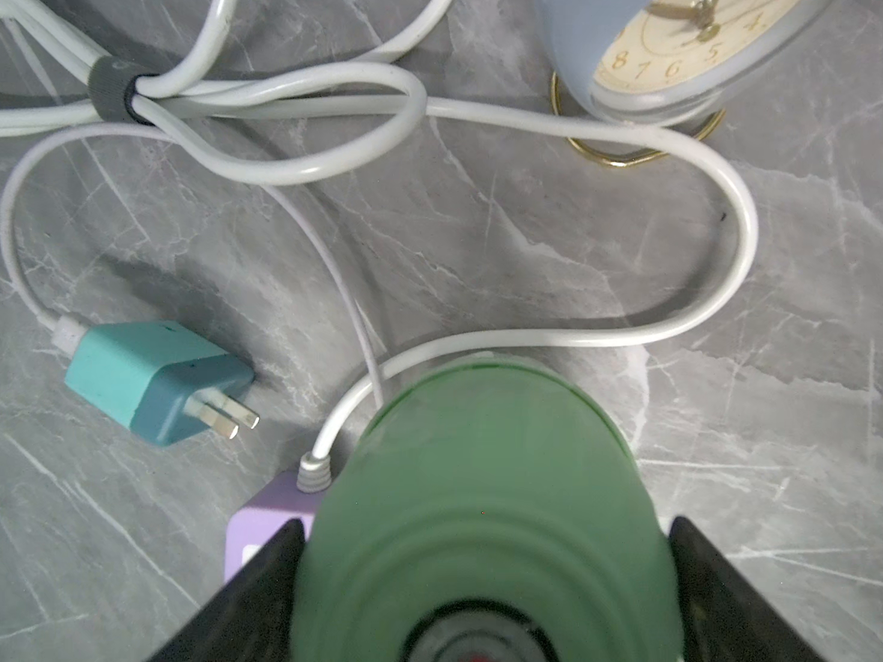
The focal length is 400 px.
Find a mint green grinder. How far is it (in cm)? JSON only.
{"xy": [488, 554], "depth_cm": 6.5}
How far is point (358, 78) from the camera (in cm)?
15.5
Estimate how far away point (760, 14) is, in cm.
11.1
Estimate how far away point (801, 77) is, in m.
0.167
